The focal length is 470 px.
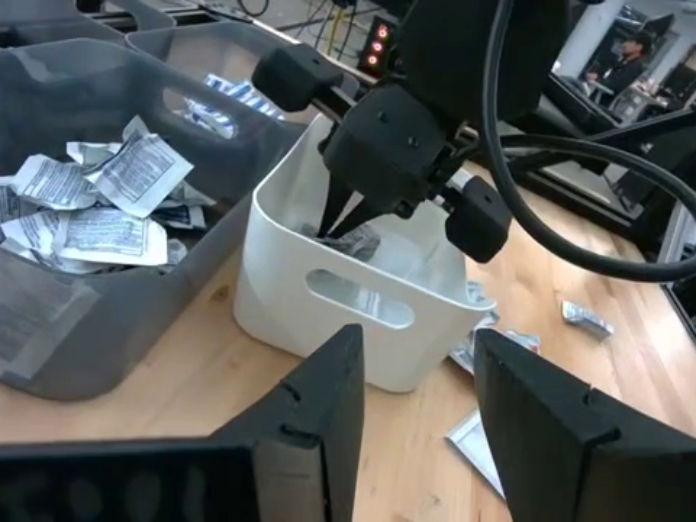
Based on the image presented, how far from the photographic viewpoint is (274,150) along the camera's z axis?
32.2cm

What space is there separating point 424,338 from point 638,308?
0.396 metres

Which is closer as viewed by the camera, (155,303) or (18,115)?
(155,303)

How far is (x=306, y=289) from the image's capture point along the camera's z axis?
9.48 inches

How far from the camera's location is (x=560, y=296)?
0.461 m

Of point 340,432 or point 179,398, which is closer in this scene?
point 340,432

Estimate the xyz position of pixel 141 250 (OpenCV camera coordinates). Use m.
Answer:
(-0.105, -0.005, 0.246)

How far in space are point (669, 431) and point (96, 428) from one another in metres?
0.214

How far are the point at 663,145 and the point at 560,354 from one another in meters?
0.488

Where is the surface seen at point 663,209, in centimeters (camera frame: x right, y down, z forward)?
(46.6, -7.6, 65.7)

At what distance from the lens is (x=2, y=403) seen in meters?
0.200

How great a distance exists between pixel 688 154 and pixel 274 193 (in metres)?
0.637

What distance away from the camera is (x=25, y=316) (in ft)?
0.577

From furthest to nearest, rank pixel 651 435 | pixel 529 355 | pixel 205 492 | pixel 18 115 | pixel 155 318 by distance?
1. pixel 18 115
2. pixel 155 318
3. pixel 529 355
4. pixel 651 435
5. pixel 205 492

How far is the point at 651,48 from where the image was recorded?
128.76 inches

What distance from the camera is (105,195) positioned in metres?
0.257

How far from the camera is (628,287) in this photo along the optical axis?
54.6 cm

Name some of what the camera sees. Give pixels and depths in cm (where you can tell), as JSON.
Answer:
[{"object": "white dish", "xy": [350, 296]}, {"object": "grey bin", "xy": [3, 325], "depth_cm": 18.1}]
